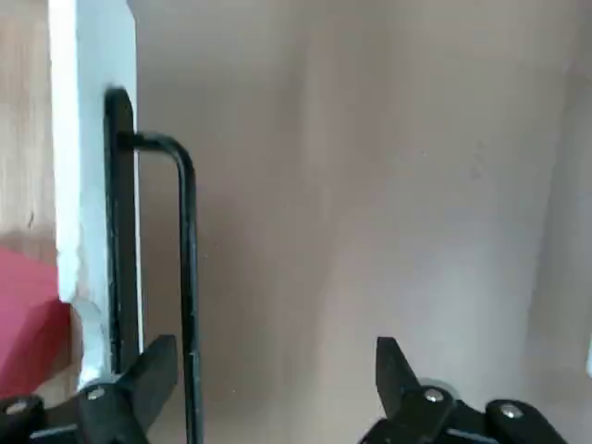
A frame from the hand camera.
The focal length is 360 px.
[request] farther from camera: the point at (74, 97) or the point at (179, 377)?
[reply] the point at (179, 377)
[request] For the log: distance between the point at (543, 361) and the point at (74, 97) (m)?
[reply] 0.448 meters
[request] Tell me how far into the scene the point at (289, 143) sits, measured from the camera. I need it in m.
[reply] 0.322 meters
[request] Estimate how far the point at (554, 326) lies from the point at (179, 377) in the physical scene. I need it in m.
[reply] 0.371 meters
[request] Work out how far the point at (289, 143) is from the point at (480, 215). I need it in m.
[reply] 0.198 meters
